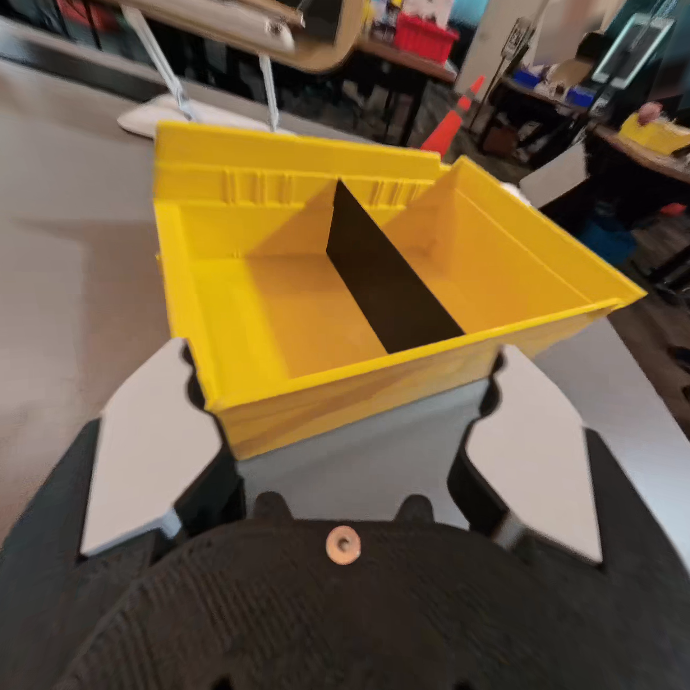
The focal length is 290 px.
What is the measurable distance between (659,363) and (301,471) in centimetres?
234.7

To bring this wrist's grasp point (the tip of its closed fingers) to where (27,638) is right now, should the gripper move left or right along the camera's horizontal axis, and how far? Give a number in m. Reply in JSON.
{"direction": "left", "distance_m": 0.046}

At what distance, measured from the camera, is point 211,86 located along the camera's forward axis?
68.82 inches

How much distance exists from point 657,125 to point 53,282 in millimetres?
2757

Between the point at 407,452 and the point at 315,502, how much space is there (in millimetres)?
70

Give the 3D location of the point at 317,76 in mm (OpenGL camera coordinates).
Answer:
(-183, 1766, -1905)

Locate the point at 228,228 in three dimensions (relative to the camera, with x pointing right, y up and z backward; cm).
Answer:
(-9.9, 9.9, -24.7)

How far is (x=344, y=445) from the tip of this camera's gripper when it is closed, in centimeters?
8.6

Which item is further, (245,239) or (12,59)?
(12,59)

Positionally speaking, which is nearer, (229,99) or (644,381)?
(644,381)

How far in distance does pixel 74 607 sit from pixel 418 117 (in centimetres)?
514.2

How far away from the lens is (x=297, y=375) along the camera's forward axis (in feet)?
0.68

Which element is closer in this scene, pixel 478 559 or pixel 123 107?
pixel 478 559

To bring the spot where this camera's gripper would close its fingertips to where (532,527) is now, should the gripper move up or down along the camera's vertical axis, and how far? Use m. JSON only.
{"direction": "down", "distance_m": 0.043}

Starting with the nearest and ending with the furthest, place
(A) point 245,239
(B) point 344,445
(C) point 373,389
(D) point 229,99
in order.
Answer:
(C) point 373,389, (B) point 344,445, (A) point 245,239, (D) point 229,99

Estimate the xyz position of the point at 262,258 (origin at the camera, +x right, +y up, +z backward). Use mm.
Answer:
(-79, 83, -277)

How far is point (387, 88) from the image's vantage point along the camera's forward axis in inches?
55.78

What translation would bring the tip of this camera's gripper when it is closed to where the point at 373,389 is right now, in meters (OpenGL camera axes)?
(0.015, -0.030, 0.000)

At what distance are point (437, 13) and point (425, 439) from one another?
7.354 ft

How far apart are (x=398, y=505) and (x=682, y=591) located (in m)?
0.14

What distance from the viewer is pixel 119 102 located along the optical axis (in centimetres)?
42.2

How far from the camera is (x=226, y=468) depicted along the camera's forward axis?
0.07 metres

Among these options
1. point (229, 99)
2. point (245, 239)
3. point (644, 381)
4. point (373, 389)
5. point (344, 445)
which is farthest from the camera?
point (229, 99)

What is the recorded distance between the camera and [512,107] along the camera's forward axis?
3430mm

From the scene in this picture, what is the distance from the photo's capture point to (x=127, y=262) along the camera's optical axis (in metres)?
0.24

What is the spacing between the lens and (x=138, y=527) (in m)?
0.06

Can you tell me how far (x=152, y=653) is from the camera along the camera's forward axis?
39 millimetres
